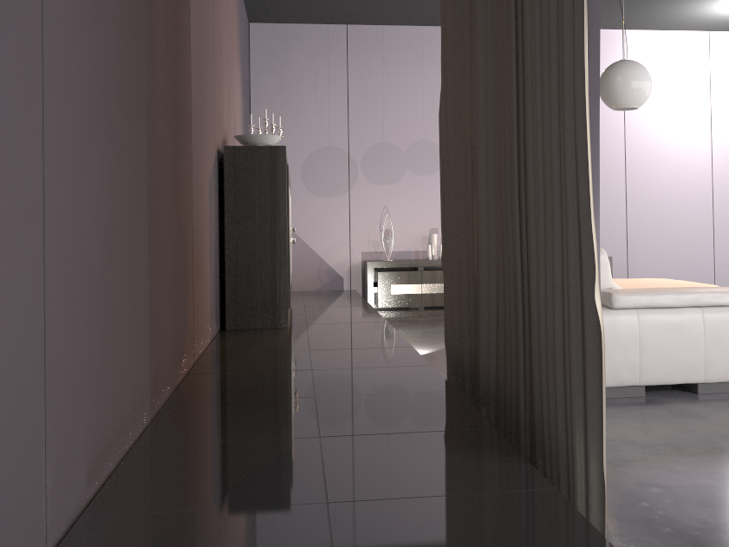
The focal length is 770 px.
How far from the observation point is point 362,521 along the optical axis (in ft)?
5.08

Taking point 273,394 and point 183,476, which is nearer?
point 183,476

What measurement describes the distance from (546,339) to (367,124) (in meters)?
6.01

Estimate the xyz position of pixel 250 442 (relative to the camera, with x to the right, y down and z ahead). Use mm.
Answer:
(-306, 455, 2132)

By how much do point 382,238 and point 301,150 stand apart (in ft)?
4.10

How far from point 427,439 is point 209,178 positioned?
237 centimetres

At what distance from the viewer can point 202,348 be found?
12.2ft

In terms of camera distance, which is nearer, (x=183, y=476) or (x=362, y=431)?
(x=183, y=476)

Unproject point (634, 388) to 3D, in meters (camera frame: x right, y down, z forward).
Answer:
(1.37, 0.58, 3.90)

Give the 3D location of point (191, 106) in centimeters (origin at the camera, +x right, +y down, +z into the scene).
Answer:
(-76, -74, 336)

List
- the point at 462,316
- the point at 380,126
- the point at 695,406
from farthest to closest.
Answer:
the point at 380,126
the point at 695,406
the point at 462,316

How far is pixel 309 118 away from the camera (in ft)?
25.7

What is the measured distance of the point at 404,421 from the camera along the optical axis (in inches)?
91.1

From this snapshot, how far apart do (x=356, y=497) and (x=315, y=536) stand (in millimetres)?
218

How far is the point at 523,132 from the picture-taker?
95.8 inches

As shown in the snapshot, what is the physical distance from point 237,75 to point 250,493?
496 centimetres

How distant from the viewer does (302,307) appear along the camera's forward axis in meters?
5.77

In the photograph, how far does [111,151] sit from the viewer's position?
6.23 feet

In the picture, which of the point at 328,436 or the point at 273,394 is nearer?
the point at 328,436

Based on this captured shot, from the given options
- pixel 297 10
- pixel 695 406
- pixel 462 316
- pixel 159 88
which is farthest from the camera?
pixel 297 10

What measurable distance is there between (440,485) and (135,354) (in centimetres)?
96

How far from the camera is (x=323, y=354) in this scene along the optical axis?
3566 mm

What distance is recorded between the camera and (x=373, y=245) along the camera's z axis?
7963mm
